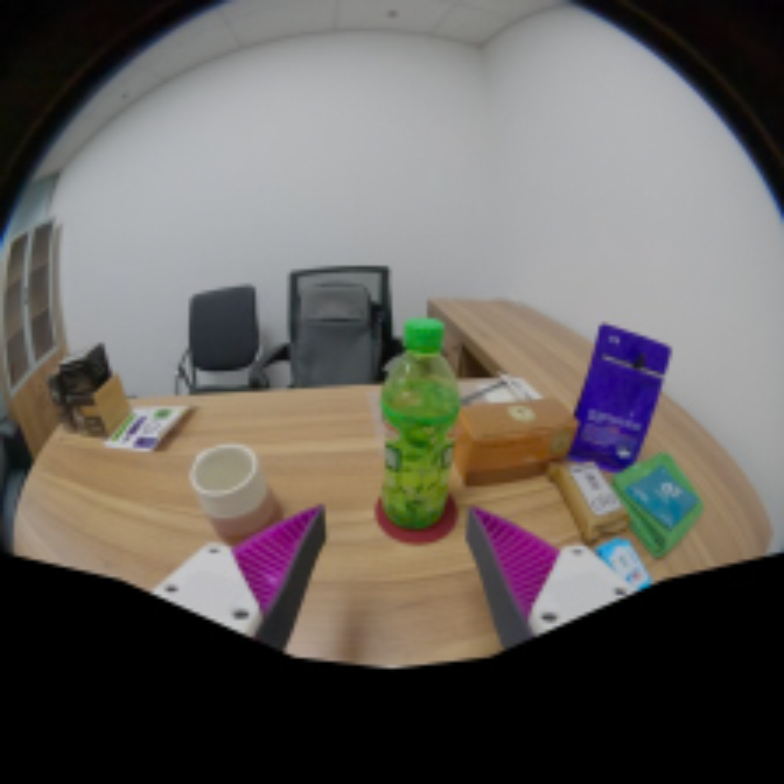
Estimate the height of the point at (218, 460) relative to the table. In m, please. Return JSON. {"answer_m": 0.069}
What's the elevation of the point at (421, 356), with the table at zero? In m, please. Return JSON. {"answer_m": 0.182}
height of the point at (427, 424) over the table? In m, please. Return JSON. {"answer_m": 0.137}
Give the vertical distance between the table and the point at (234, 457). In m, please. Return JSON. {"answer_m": 0.069}
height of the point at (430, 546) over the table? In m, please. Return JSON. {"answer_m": 0.000}
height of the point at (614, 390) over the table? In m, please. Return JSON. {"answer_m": 0.112}
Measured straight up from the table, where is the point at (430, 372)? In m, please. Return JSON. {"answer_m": 0.172}
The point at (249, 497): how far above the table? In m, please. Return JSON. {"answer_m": 0.063}
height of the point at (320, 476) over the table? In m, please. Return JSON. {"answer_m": 0.000}
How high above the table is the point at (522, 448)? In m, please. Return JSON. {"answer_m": 0.054}
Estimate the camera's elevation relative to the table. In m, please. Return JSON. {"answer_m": 0.264}
